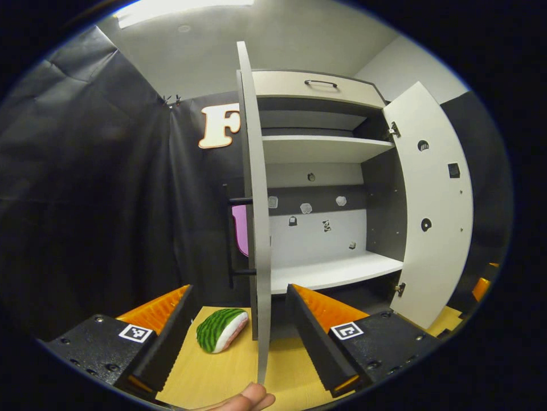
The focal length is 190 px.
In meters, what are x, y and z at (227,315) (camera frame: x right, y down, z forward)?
(-0.161, 0.497, 0.586)

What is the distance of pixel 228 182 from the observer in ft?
2.768

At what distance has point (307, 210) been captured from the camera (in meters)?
0.736

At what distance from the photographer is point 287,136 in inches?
17.36

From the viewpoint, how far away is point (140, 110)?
0.501 meters

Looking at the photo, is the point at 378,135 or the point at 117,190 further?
the point at 378,135

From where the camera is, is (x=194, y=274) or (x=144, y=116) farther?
(x=194, y=274)

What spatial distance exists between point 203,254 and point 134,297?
0.428 meters

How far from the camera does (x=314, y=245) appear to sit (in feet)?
2.428

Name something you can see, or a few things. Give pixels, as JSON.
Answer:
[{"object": "wooden floor", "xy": [217, 377]}]

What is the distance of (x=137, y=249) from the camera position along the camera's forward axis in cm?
49.3

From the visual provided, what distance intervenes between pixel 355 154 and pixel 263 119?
1.242 ft

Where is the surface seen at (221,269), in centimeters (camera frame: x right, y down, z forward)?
(-24.6, 36.1, 82.8)

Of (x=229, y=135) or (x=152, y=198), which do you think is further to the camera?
(x=229, y=135)

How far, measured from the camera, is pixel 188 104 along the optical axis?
850 mm

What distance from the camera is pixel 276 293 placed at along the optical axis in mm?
408

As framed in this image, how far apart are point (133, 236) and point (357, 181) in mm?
926

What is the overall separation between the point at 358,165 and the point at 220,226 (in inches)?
28.30
